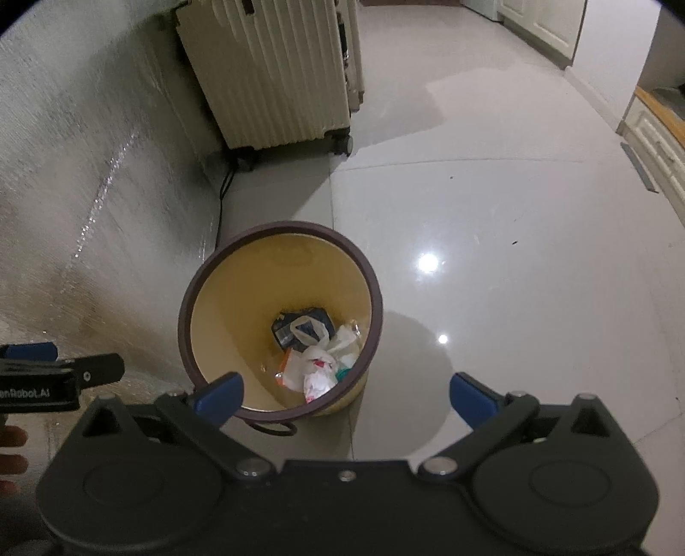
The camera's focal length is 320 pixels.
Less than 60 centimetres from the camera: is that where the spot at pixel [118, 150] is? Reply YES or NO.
YES.
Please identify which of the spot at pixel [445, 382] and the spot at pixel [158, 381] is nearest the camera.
The spot at pixel [158, 381].
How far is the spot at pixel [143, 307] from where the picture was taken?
Approx. 41.8 centimetres.
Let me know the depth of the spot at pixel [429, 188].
Approx. 74.3 centimetres.
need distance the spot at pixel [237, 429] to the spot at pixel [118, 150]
Approx. 53.6 centimetres.
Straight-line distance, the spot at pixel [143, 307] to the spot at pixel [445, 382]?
Approx. 52.9 centimetres.
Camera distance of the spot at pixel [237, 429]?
Approx. 54.8 centimetres.
